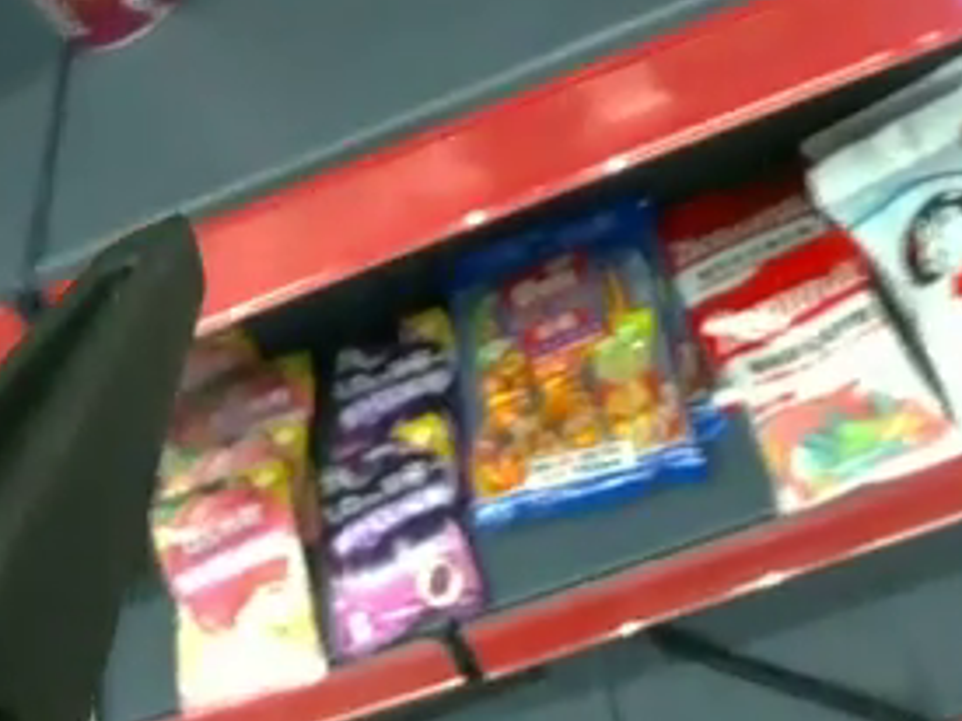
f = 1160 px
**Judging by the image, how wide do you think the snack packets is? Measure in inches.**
6.4

